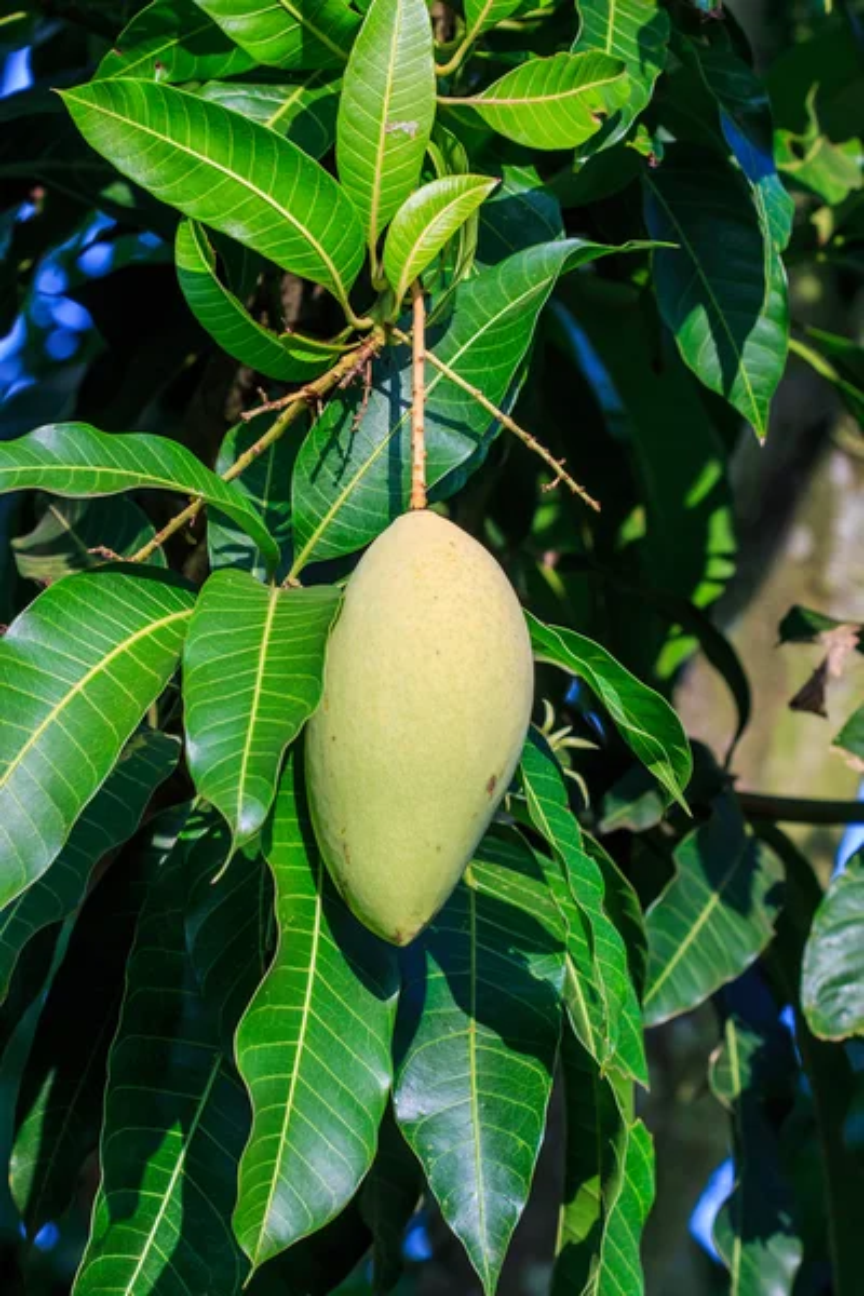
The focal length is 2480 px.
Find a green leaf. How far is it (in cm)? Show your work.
Location: (312, 1048)
Edges: (294, 750), (299, 1238)
Size in the image = sqrt((299 - 294)^2 + (1238 - 750)^2) = 488 px
Physical size ≈ 15.4 cm
Depth = focal length * physical size / size in the image = 2480 * 15.4 / 488 = 78.3 cm
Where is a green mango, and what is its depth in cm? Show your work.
Location: (415, 720)
Edges: (385, 936), (446, 521)
Size in the image = sqrt((446 - 385)^2 + (936 - 521)^2) = 419 px
Physical size ≈ 12.4 cm
Depth = focal length * physical size / size in the image = 2480 * 12.4 / 419 = 73.4 cm
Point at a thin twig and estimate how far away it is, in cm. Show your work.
Location: (273, 433)
Edges: (130, 560), (383, 331)
Size in the image = sqrt((383 - 130)^2 + (560 - 331)^2) = 341 px
Physical size ≈ 11.8 cm
Depth = focal length * physical size / size in the image = 2480 * 11.8 / 341 = 85.8 cm
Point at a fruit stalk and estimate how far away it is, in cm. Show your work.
Location: (417, 398)
Edges: (417, 279), (417, 506)
Size in the image = 506 - 279 = 227 px
Physical size ≈ 7.3 cm
Depth = focal length * physical size / size in the image = 2480 * 7.3 / 227 = 79.8 cm
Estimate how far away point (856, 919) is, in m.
1.12
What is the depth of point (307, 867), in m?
0.80
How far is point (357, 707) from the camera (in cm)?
73.2
